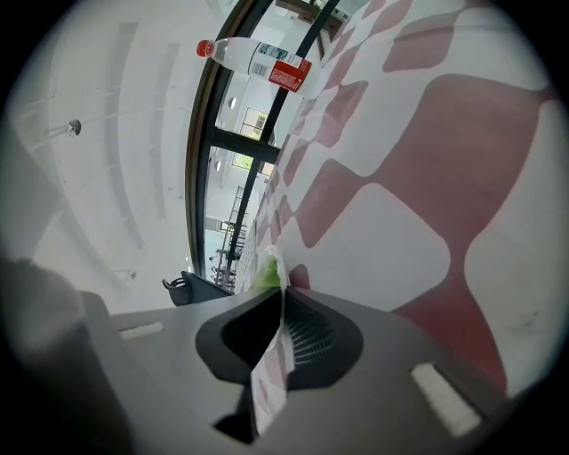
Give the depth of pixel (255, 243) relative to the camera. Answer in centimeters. Depth: 38.4cm.
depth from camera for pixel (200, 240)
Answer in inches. Approximately 25.9in.
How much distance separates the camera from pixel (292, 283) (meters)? Somewhere near 0.148m.
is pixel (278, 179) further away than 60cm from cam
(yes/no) no
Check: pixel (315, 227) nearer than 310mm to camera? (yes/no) yes
